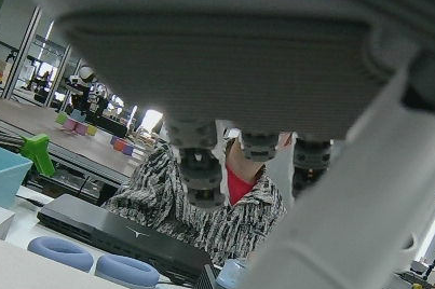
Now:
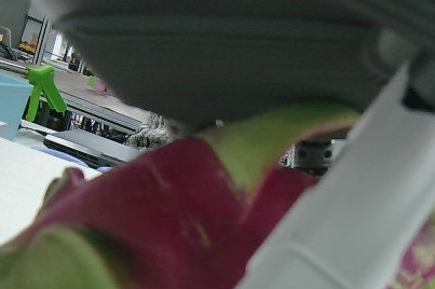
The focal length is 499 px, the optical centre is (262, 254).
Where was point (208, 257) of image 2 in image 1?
out of view
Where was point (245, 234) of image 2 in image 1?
out of view
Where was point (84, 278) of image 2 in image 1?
out of view
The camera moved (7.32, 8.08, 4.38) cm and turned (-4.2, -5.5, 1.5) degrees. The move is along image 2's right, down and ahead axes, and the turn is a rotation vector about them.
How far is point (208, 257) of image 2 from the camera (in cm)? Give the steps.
Match in image 1: out of view, so can't triangulate
Estimated depth ≈ 8.3 cm
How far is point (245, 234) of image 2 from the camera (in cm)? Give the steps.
Match in image 1: out of view, so can't triangulate
Estimated depth ≈ 8.5 cm
